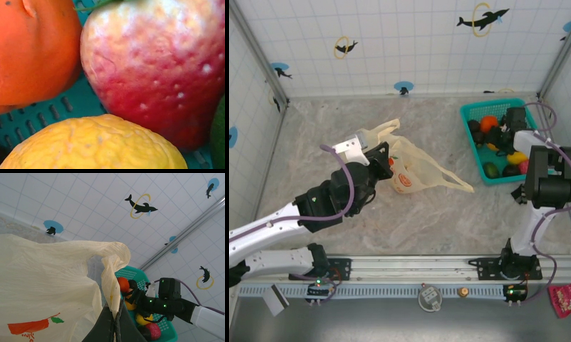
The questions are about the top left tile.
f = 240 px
Q: Depth reading at the red strawberry located at (x=161, y=54), in cm?
A: 7.8
Q: Which has the larger depth value, point (x=43, y=144) or point (x=52, y=91)?
A: point (x=52, y=91)
Q: Point (x=24, y=22) is how far from the camera, in cm?
A: 8.0
Q: Point (x=146, y=85) is how far from the camera, in cm?
A: 8.3
Q: Point (x=108, y=125) — depth, in cm?
A: 7.9
